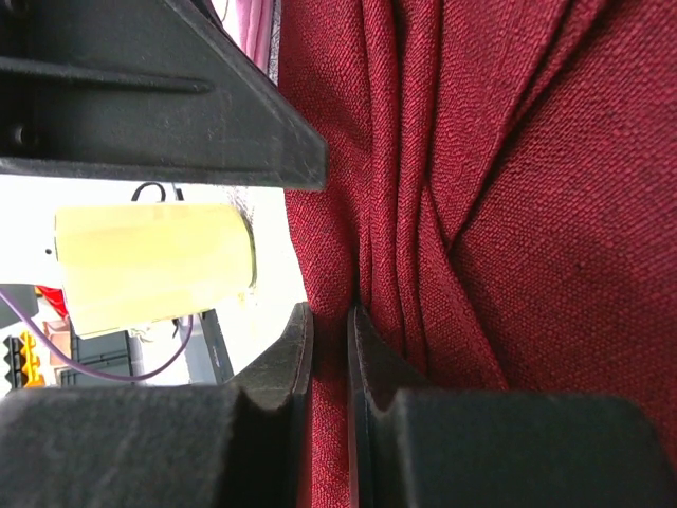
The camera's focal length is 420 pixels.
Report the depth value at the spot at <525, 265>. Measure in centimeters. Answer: 8.7 centimeters
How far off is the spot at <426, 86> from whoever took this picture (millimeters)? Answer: 97 millimeters
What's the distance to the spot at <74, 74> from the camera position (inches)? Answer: 3.6 inches
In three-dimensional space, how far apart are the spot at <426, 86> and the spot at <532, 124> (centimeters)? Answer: 2.8 centimeters
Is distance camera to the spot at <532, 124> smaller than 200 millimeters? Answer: yes
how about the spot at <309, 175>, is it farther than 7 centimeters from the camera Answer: yes
